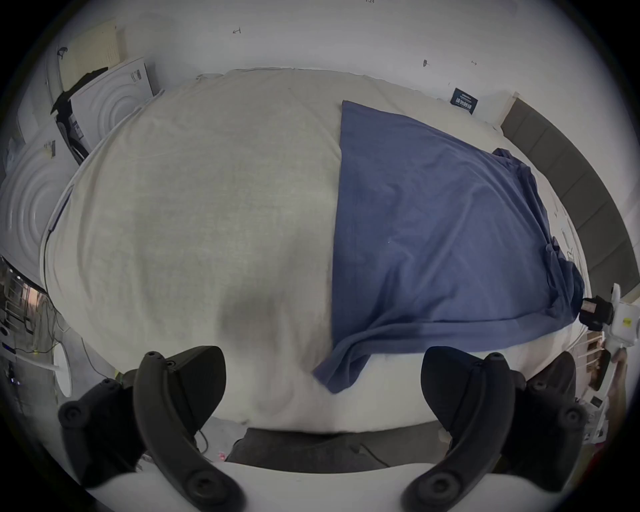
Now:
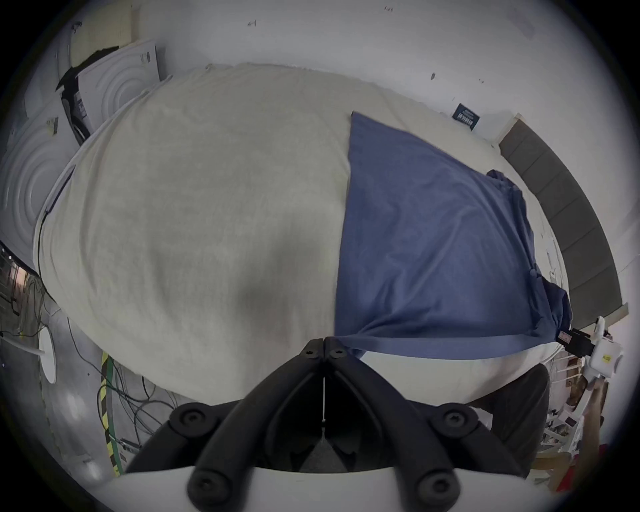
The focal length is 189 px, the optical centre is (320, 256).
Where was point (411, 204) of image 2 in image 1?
[414, 185]
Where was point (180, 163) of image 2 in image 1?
[168, 168]
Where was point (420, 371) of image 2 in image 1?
hidden
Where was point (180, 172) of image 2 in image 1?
[168, 177]
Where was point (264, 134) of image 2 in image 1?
[250, 130]
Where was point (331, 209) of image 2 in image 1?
[321, 195]
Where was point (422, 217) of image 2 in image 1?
[427, 197]
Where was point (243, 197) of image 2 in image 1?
[227, 193]
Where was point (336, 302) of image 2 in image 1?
[331, 298]
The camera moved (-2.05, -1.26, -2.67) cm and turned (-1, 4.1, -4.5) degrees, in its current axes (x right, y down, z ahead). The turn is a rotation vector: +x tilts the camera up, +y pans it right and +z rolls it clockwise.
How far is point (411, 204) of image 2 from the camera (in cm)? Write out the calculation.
Same point in image 1: (414, 185)
Lens distortion: too large to triangulate
Depth ~ 25.9 cm
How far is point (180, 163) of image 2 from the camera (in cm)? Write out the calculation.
Same point in image 1: (168, 168)
Lens distortion: too large to triangulate
Depth ~ 21.6 cm
